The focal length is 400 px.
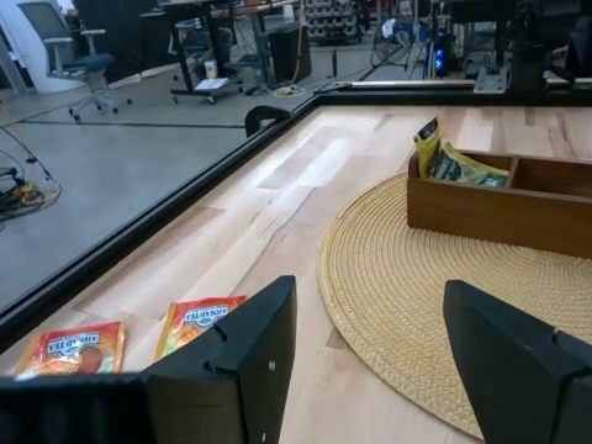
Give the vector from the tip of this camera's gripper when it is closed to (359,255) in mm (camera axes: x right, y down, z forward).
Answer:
(32, 8, 225)

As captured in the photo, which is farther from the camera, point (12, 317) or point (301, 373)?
point (12, 317)

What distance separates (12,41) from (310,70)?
3360 mm

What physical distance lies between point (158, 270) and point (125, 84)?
201.30 inches

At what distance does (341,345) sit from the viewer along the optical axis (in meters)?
0.255

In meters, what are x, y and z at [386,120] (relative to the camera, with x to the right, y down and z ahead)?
(0.141, -0.157, 0.607)

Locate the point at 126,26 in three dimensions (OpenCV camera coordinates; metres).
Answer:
(-1.718, -2.000, 4.277)

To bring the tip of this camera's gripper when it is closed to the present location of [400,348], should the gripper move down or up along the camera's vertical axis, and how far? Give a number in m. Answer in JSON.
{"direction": "down", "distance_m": 0.060}

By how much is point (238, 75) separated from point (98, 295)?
4.224 metres

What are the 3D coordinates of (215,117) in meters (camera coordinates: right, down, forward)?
(-0.712, -0.936, 3.689)

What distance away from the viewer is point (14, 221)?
2.542m

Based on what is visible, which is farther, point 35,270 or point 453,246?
point 35,270

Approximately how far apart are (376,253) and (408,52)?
433.3 cm

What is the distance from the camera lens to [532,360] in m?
0.064

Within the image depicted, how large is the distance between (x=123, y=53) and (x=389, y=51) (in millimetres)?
2803

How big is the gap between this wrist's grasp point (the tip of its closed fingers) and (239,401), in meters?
0.057

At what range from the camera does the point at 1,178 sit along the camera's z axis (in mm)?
3012

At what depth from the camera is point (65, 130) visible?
411.7 centimetres

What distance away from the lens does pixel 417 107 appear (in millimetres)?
638

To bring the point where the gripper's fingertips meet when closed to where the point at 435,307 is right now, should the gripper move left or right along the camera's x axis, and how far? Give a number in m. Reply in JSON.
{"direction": "right", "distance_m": 0.076}

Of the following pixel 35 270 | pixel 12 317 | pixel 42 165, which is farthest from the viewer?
pixel 42 165

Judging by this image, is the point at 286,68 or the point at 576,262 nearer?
the point at 576,262

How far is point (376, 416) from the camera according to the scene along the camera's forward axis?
0.691 ft

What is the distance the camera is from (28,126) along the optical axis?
170.82 inches

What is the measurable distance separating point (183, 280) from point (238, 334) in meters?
0.287

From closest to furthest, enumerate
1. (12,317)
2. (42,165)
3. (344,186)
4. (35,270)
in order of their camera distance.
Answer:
(12,317), (344,186), (35,270), (42,165)

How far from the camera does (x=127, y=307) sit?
0.329 metres
